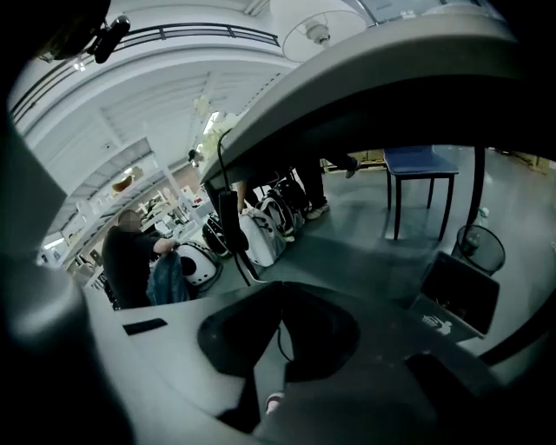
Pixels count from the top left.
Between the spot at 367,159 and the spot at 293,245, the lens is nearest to the spot at 293,245.
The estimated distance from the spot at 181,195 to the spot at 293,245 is 1.29 m.
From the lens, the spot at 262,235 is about 0.89 m away.
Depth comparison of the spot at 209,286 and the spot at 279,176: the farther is the spot at 279,176.
